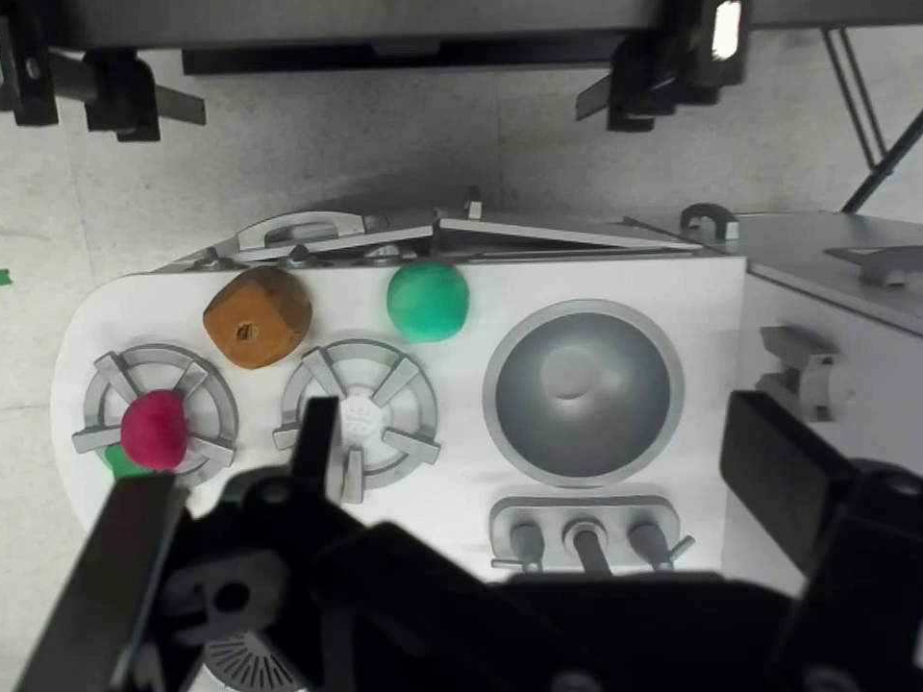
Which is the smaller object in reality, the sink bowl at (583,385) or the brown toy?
brown toy
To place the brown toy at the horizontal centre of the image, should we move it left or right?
right
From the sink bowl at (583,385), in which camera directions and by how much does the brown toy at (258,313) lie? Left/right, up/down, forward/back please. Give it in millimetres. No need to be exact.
259 to the left / 57 up / 73 back
